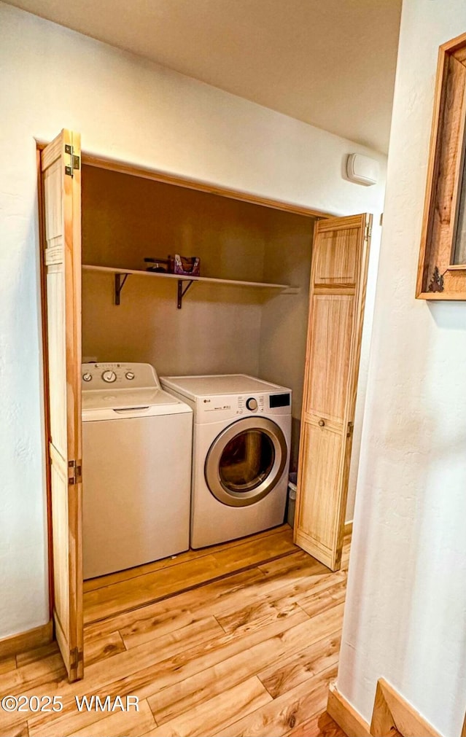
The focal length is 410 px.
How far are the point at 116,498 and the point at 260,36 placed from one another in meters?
2.12

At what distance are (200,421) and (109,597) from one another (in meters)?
1.00

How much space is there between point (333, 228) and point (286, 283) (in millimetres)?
814

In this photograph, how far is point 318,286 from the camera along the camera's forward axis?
2.36 m

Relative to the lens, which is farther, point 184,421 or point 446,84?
point 184,421

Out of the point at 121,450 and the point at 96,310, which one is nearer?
the point at 121,450

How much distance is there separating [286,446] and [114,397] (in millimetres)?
1152

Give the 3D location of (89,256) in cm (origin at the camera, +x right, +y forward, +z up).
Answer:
(-91, 257, 71)

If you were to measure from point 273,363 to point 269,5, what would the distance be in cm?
220

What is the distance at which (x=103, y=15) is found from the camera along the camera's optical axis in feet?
4.58

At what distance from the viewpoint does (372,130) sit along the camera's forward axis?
84.2 inches

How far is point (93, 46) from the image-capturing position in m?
1.54

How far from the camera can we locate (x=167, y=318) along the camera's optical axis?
2.89 metres

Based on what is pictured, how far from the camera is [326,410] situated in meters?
2.34

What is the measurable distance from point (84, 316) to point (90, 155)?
3.80 feet

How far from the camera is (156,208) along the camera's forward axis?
8.99 ft

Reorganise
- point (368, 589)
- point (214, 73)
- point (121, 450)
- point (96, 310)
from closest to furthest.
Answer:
point (368, 589)
point (214, 73)
point (121, 450)
point (96, 310)

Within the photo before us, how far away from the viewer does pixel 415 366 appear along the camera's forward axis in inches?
45.5

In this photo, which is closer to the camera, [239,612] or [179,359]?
[239,612]

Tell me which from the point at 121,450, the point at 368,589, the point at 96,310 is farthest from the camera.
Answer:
the point at 96,310

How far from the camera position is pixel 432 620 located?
3.74ft

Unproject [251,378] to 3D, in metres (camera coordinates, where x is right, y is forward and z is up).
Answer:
(0.14, 3.04, -0.08)

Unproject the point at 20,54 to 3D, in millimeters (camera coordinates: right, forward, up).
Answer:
(-741, 1419, 1098)
